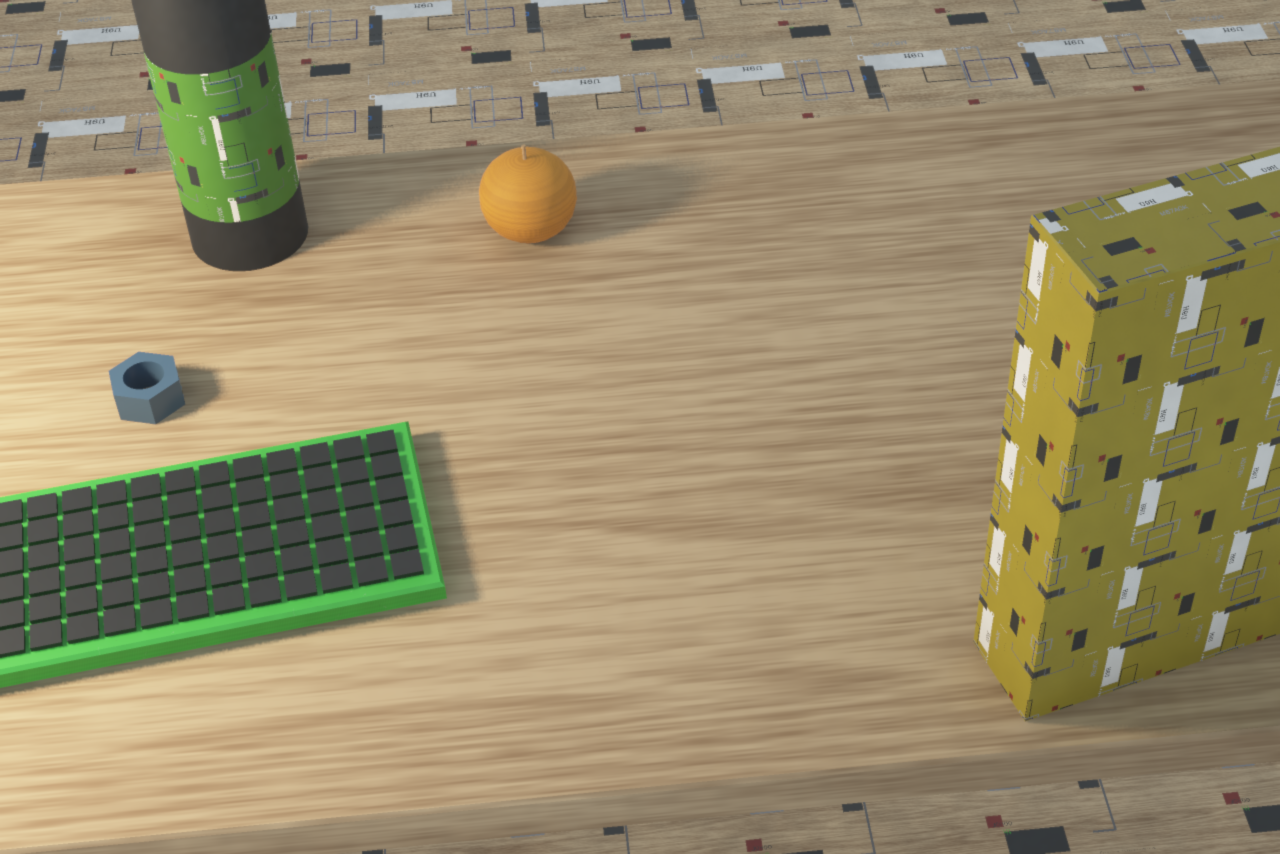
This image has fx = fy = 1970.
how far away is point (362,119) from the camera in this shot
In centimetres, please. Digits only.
250.2
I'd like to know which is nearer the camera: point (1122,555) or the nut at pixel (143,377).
point (1122,555)
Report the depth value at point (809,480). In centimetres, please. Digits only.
110.9
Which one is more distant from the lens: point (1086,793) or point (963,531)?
point (1086,793)
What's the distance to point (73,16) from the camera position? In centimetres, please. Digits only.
269.6
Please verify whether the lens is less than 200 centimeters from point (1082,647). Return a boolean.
true
